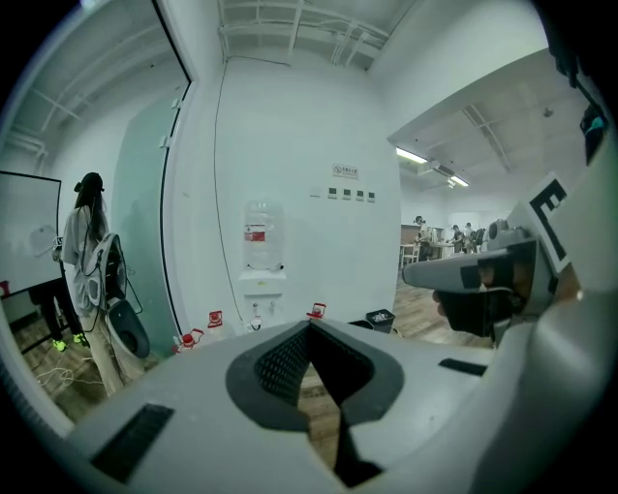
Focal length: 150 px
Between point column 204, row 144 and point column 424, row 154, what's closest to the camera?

point column 204, row 144

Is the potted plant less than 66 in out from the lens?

not in frame

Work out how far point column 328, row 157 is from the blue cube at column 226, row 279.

not visible

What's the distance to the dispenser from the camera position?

33 in

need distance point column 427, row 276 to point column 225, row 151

54 in

